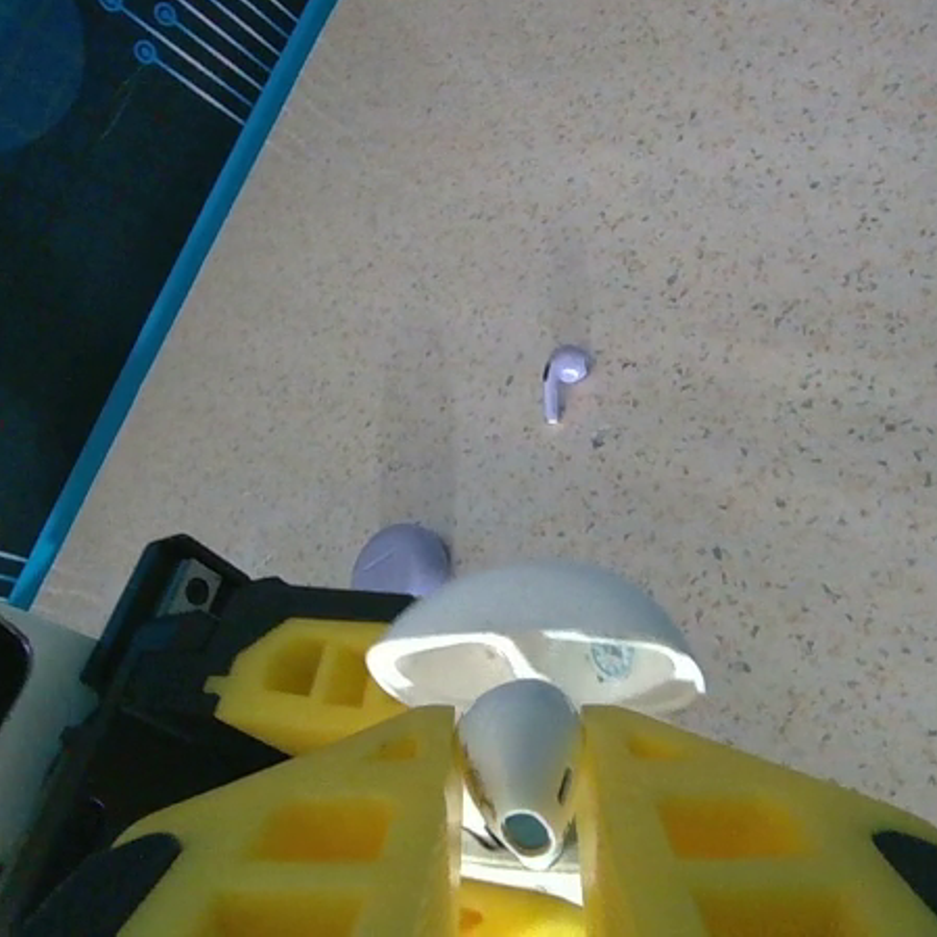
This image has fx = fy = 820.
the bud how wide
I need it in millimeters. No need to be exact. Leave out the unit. 10
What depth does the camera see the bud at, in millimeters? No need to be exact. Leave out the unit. 81
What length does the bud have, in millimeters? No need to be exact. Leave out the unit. 17
